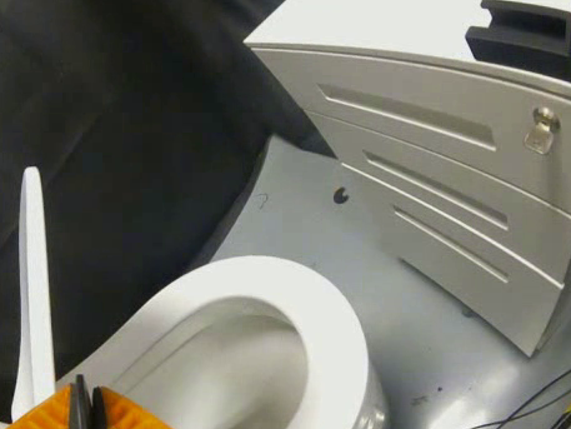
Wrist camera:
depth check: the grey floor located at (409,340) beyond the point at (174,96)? no
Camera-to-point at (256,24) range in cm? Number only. 101.7
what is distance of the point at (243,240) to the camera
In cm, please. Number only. 108.2
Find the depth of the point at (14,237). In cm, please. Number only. 80.6
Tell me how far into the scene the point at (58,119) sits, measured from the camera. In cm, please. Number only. 82.9
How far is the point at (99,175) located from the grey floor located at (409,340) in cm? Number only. 81.6
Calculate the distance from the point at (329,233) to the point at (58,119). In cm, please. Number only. 70.4
